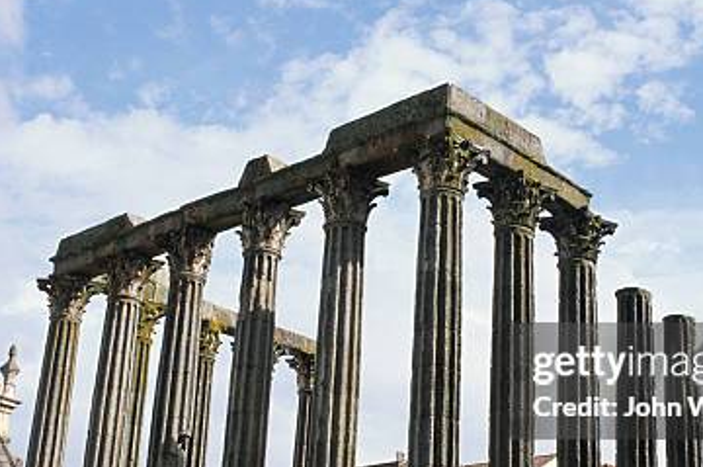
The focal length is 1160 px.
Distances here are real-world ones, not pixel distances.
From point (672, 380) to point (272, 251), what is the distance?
6.69m

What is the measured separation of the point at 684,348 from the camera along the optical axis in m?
18.6

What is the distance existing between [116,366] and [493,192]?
305 inches

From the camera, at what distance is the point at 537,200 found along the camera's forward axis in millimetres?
16018

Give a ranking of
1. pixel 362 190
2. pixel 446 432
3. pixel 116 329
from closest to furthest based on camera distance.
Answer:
pixel 446 432
pixel 362 190
pixel 116 329

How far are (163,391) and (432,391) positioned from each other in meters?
5.93

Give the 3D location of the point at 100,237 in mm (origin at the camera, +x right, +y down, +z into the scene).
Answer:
(-4485, 71, 21014)

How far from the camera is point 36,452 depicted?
67.3 feet

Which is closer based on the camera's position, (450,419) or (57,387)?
(450,419)

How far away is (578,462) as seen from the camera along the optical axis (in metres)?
16.4

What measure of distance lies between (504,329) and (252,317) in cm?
404

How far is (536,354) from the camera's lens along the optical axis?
16985 millimetres

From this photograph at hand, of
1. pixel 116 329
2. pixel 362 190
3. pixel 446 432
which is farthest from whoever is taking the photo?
pixel 116 329

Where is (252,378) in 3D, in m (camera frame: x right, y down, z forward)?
(-1.42, 2.09, 16.85)

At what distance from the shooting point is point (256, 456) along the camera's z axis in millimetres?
16661

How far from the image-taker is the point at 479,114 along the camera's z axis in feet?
50.5

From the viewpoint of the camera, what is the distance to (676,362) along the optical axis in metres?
18.5

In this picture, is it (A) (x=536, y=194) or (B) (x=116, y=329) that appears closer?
(A) (x=536, y=194)

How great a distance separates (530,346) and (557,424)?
1.83 metres

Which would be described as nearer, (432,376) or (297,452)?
(432,376)

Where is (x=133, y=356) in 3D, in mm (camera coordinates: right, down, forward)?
(-3827, 2167, 20615)

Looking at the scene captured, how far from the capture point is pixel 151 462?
1831cm

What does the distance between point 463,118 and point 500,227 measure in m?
1.66
